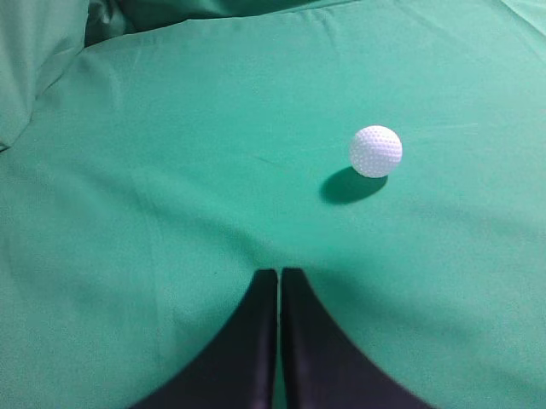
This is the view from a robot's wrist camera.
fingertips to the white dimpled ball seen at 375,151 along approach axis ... 7.9 in
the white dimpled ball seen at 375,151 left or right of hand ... right
